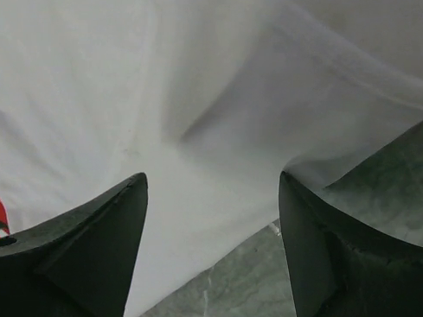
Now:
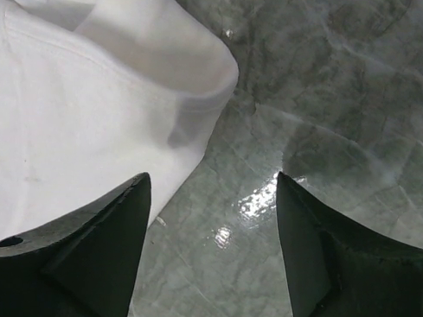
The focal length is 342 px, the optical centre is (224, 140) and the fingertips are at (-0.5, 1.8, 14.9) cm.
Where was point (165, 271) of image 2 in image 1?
[260, 282]
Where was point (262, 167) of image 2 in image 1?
out of view
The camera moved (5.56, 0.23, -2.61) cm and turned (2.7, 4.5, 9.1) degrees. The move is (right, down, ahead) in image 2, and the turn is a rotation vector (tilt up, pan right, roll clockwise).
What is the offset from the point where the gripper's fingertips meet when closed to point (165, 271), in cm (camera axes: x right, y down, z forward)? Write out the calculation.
In image 1: (260, 282)
Lens distortion: small
Corrected for the turn = (260, 282) rotated by (-2.7, -4.5, -9.1) degrees = (257, 295)
Parallax in x = 257 - 165 = 92 px
Pixels from centre = 257 - 224 = 33 px
Depth = (focal length * move right - pixels from centre * move ahead) / parallax = (342 * 5.56 - 33 * (-2.61)) / 92 = (1901.52 - (-86.13)) / 92 = 1987.65 / 92 = 21.6 cm
Right of the camera = (x - centre x) * depth / focal length = (165 - 224) * 21.6 / 342 = -3.7 cm
Down from the camera = (y - centre y) * depth / focal length = (271 - 140) * 21.6 / 342 = 8.3 cm
Offset = (right, down, depth) - fingertips = (-3.7, 8.3, 21.6) - (-0.5, 1.8, 14.9) = (-3.2, 6.5, 6.7) cm
Would the fingertips close on that exact spot? no
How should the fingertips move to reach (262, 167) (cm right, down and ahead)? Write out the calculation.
In image 1: out of view, so can't triangulate
Estimated depth: about 15.6 cm
Right of the camera = (x - centre x) * depth / focal length = (262 - 224) * 15.6 / 342 = 1.7 cm
Down from the camera = (y - centre y) * depth / focal length = (167 - 140) * 15.6 / 342 = 1.2 cm
Offset = (right, down, depth) - fingertips = (1.7, 1.2, 15.6) - (-0.5, 1.8, 14.9) = (2.2, -0.6, 0.7) cm
Would the fingertips close on that exact spot? maybe
